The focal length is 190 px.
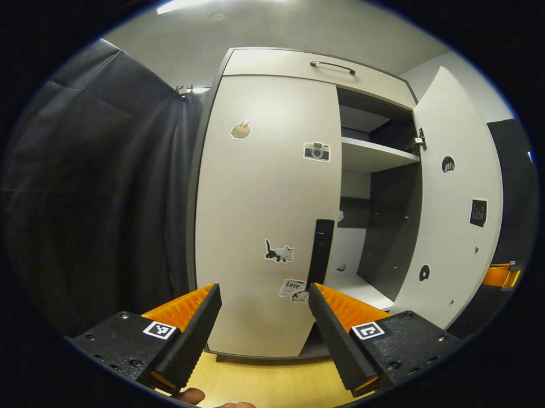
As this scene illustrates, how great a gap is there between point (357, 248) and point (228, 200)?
1.752 feet

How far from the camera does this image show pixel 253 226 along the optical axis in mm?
295

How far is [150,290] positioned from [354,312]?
93.9 cm

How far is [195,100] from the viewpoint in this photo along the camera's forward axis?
89.7 centimetres

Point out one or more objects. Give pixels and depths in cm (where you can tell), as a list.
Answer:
- light wooden floor [266,385]
- shelves [374,156]: 38.9 cm

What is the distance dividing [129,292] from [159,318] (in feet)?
2.55

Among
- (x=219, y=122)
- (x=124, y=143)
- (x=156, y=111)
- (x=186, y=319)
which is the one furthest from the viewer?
(x=156, y=111)

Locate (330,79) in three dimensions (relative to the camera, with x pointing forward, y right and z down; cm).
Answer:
(30.8, 13.6, -32.6)

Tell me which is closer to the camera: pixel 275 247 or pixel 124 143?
pixel 275 247

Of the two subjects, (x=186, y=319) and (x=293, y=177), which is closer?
(x=186, y=319)

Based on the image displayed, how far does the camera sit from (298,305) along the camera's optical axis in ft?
1.00

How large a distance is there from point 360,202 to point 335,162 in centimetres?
36.4

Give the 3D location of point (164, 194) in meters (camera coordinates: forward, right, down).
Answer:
(0.831, -0.565, -0.061)

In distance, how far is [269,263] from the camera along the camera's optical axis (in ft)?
0.98

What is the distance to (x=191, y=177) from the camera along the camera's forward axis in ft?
0.93

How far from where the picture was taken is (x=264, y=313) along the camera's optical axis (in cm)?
30.2

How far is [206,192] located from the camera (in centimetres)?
28.9

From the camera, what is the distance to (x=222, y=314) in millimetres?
295
